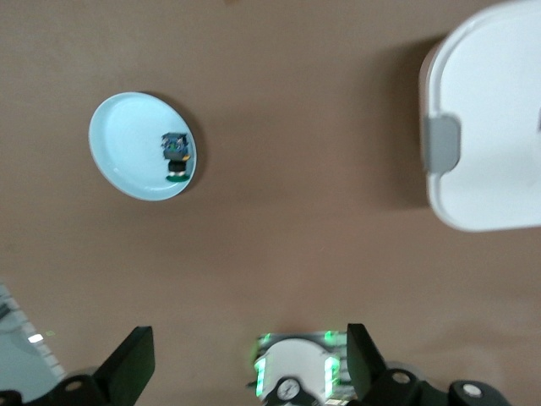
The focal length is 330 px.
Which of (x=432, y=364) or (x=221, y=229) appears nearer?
(x=221, y=229)

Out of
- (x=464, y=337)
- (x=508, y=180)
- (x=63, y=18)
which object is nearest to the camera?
(x=508, y=180)

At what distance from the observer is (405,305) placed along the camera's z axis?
25.06 inches

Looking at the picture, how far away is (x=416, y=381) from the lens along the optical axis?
102 mm

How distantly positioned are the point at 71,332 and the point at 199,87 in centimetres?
69.2

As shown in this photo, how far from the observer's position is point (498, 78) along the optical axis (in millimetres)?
314

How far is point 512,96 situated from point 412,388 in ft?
1.103

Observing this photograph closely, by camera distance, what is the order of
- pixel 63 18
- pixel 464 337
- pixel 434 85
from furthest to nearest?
pixel 464 337
pixel 63 18
pixel 434 85

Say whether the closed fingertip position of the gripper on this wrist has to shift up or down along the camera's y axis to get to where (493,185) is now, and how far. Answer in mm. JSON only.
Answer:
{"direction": "up", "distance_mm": 86}

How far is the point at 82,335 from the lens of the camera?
80.0 centimetres

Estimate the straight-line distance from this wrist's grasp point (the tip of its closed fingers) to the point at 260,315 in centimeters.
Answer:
55.9

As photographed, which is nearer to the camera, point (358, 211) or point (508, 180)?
point (508, 180)

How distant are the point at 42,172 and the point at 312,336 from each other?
627 millimetres

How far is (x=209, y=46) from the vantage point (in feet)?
1.565

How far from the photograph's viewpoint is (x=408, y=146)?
0.503m

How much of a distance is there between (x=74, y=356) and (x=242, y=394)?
443 mm

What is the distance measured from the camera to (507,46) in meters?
0.302

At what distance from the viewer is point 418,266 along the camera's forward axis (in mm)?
595

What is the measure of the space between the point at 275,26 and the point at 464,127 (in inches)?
11.15

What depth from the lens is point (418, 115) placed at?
0.482m

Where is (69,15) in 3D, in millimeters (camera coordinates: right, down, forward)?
(-302, -283, 482)

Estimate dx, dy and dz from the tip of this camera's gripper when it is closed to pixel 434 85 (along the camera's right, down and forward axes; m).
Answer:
(0.173, -0.185, 0.165)

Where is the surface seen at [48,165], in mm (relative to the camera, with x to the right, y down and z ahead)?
(-415, -76, 600)

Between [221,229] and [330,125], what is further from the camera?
[221,229]

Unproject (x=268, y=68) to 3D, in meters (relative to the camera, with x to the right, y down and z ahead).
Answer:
(-0.007, -0.204, 0.479)

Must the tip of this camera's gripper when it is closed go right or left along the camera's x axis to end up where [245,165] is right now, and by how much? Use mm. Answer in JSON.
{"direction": "left", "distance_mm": 36}

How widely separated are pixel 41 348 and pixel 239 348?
1.747 ft
